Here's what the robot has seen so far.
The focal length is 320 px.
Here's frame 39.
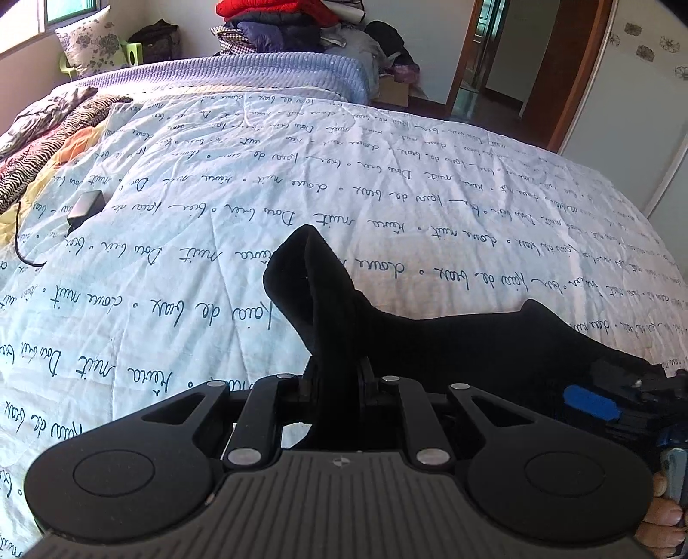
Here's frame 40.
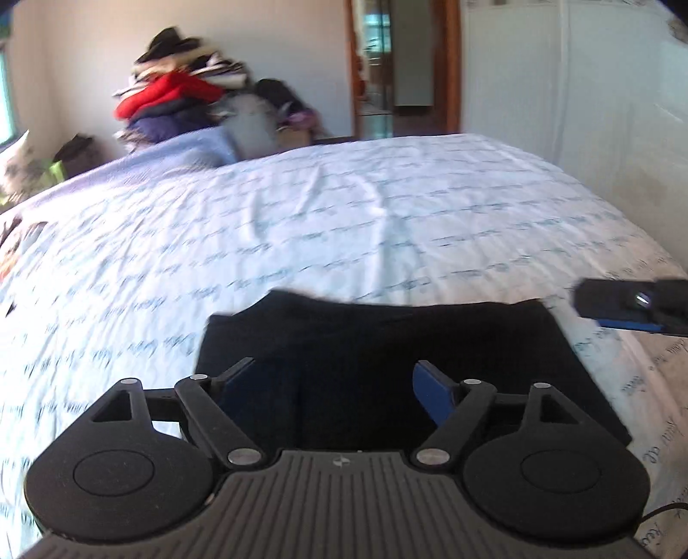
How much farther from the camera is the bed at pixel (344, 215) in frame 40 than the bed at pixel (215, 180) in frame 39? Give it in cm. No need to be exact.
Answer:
6cm
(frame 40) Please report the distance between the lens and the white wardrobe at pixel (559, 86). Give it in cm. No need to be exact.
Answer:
roughly 69cm
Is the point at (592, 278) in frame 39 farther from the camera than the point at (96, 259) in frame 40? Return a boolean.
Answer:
false
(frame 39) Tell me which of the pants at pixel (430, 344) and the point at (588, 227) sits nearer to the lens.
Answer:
the pants at pixel (430, 344)
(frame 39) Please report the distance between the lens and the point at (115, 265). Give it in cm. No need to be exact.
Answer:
roughly 26cm
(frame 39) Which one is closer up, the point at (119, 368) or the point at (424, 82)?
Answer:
the point at (119, 368)
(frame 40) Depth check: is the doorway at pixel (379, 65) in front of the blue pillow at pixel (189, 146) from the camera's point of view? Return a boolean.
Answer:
false
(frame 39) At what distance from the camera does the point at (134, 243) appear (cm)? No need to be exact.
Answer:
roughly 28cm
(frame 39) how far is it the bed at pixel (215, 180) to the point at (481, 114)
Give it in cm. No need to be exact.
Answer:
roughly 326cm
